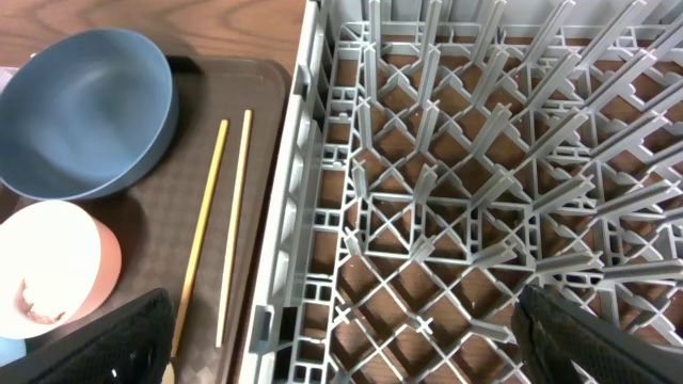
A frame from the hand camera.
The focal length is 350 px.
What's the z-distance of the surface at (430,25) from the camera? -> 0.339 metres
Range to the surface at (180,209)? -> 0.358 metres
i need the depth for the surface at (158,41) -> 0.431 metres
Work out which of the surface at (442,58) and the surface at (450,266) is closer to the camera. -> the surface at (450,266)
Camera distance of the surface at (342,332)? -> 0.305 metres
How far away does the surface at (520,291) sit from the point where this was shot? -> 0.288 metres
